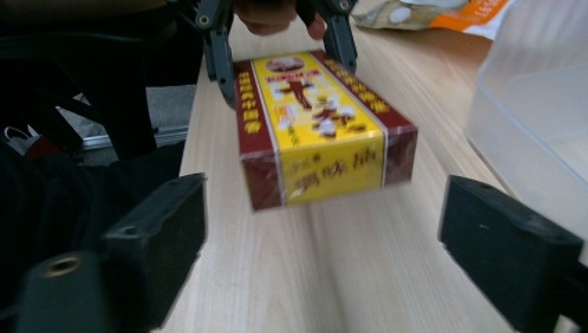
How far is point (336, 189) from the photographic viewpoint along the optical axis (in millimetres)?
106

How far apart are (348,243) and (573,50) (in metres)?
0.20

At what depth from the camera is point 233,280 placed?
0.18 metres

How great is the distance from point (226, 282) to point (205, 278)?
0.53 inches

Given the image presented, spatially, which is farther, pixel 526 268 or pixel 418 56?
pixel 418 56

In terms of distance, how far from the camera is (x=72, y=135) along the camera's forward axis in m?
1.22

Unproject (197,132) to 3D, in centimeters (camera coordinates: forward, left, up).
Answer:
(27.2, 8.7, 3.1)

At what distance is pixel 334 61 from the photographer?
0.17 m

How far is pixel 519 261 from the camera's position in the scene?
0.217 ft

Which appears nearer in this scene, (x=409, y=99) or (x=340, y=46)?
(x=340, y=46)

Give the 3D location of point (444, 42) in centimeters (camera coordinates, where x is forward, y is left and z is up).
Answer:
(33.6, -16.9, 13.9)

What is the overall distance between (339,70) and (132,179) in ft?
0.92

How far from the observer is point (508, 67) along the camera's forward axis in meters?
0.21

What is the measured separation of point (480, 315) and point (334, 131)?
12.9cm

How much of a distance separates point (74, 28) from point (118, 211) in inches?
8.42

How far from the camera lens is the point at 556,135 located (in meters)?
0.22

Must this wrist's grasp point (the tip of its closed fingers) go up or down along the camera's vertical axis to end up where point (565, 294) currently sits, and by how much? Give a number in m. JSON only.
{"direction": "down", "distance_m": 0.020}

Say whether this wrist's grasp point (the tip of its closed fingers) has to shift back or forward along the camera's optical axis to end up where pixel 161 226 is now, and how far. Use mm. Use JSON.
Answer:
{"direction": "back", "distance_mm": 46}

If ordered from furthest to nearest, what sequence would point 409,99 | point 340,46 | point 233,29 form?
1. point 233,29
2. point 409,99
3. point 340,46

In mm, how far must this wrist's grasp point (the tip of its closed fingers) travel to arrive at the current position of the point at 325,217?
93

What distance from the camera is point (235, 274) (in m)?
0.18

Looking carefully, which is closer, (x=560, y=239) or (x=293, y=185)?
(x=560, y=239)

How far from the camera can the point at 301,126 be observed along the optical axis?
0.11 meters

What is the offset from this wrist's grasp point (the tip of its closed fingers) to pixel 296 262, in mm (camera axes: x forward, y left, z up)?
(68, 7, -51)

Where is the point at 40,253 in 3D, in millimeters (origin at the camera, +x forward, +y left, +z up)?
(225, 190, -65)

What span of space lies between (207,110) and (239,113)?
7.37 inches

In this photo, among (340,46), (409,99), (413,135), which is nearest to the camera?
(413,135)
